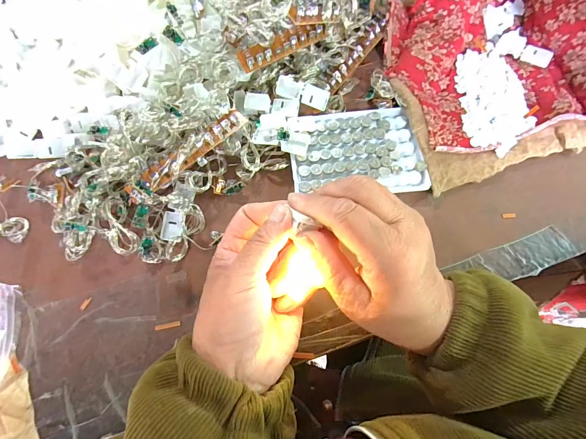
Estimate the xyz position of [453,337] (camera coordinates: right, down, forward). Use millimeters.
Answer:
(98, 72, 195)

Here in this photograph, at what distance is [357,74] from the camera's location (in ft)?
1.187

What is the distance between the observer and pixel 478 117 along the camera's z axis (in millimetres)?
326

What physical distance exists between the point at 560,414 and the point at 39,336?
39.2cm

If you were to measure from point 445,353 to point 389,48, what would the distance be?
315 mm

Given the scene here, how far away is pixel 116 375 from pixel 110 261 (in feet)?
0.325

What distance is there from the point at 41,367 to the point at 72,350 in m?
0.027

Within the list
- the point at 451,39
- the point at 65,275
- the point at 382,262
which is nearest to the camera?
the point at 382,262

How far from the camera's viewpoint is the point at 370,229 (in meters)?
0.176

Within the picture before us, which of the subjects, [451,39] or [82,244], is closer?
[82,244]

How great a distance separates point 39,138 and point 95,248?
0.448 feet

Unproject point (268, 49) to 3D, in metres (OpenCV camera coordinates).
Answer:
(-0.023, -0.165, 0.310)

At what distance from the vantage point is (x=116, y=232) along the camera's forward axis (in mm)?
295

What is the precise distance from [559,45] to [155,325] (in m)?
0.476

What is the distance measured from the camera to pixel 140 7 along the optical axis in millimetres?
331

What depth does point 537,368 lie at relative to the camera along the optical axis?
183 millimetres

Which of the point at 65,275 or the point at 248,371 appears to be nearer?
the point at 248,371

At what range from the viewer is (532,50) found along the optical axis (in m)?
0.342

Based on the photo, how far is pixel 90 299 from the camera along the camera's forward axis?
0.287m

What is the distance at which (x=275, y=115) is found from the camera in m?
0.321

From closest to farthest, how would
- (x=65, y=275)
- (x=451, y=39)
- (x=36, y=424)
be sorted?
1. (x=36, y=424)
2. (x=65, y=275)
3. (x=451, y=39)

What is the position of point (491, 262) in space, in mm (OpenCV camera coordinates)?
(181, 40, 292)

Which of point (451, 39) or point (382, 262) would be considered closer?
point (382, 262)
